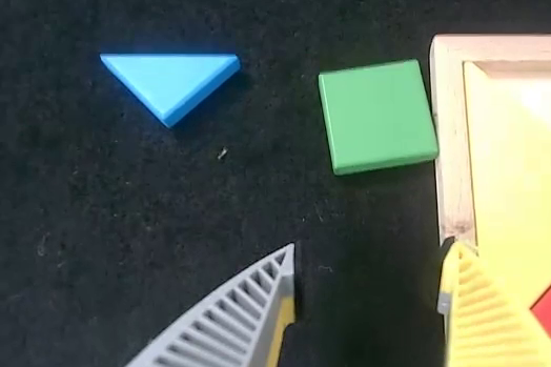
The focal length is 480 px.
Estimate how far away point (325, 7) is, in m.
0.179
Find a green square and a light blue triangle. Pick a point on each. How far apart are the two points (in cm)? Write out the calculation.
Green square: pixel (376, 116), depth ≈ 15.9 cm
Light blue triangle: pixel (169, 80), depth ≈ 16.3 cm
Offset in the image plane ≈ 7.1 cm
Depth offset = 16.3 − 15.9 = 0.4 cm
Straight-line distance = √(offset in the image plane² + depth offset²) = √(7.1² + 0.4²) = 7.1 cm
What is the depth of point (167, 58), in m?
0.166
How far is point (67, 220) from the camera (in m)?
0.158
